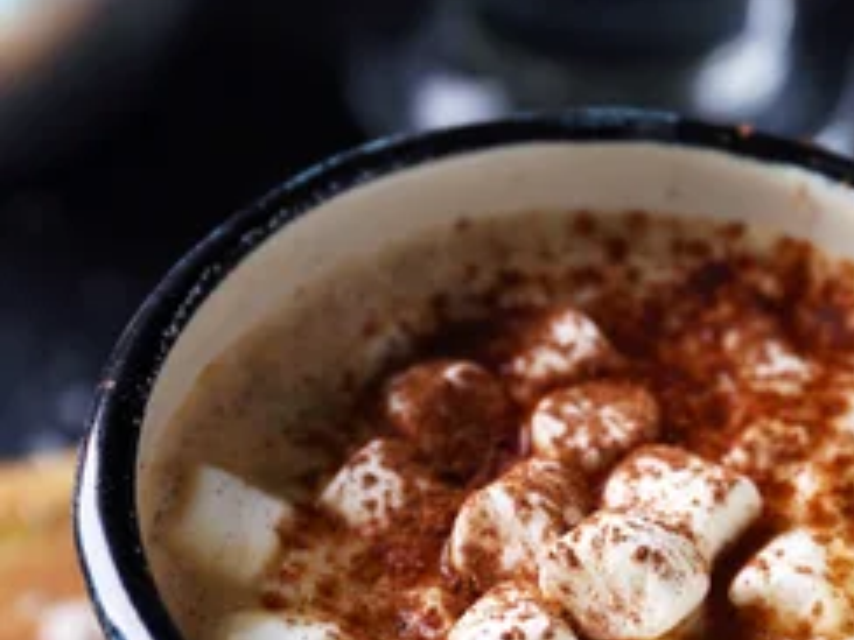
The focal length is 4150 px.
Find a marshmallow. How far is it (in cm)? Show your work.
Pixel: (624, 578)
Edges: (540, 571), (708, 582)
Span in the image = √((708 - 540)² + (582 - 571)²) = 168 px
True span ≈ 1.3 cm
Distance = focal length · true span / span in the image = 4150 · 1.3 / 168 = 32.1 cm
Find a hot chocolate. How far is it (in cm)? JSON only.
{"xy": [621, 529], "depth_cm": 32.5}
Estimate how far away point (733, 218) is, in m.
0.358
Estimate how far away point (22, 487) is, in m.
0.414
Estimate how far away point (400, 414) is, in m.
0.342
